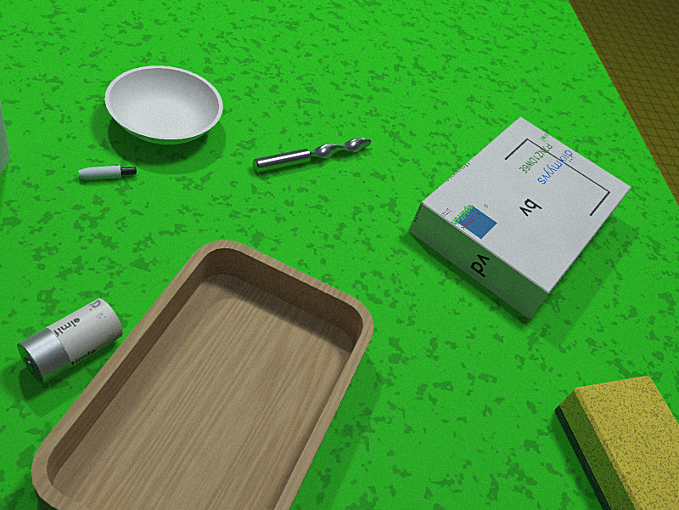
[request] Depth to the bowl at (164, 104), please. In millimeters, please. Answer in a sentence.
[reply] Its depth is about 545mm.
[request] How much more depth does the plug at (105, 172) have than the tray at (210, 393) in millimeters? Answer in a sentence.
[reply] The gap is 84mm.
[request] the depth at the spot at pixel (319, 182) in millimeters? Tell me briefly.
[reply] Roughly 533mm.
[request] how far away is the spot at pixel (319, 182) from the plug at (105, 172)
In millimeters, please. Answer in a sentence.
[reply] I'd say 157mm.
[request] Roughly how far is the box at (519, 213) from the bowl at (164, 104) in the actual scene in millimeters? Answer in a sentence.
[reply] It's about 289mm.
